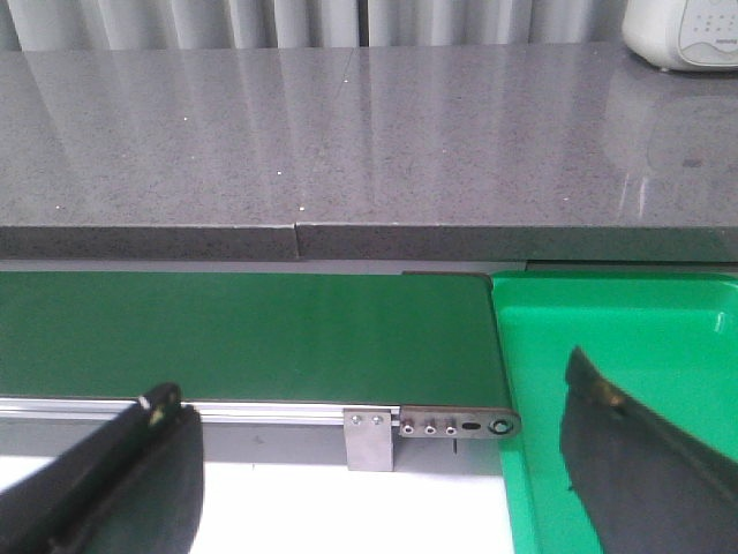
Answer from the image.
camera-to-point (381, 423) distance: 0.391 metres
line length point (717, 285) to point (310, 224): 0.389 metres
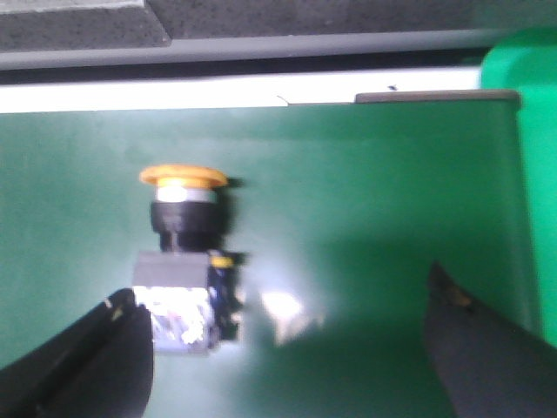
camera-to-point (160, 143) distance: 0.215 metres
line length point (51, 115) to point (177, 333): 0.138 metres
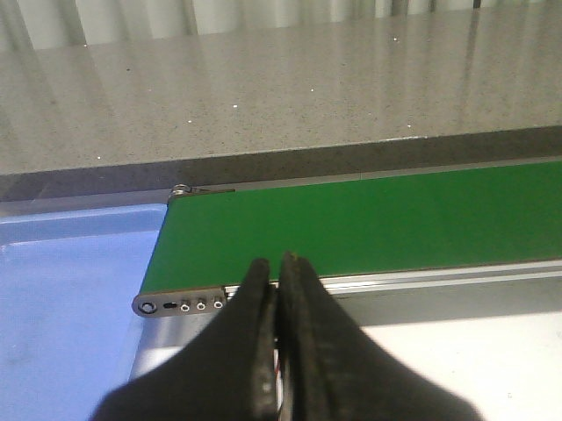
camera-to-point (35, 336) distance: 0.437 metres
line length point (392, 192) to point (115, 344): 0.320 metres
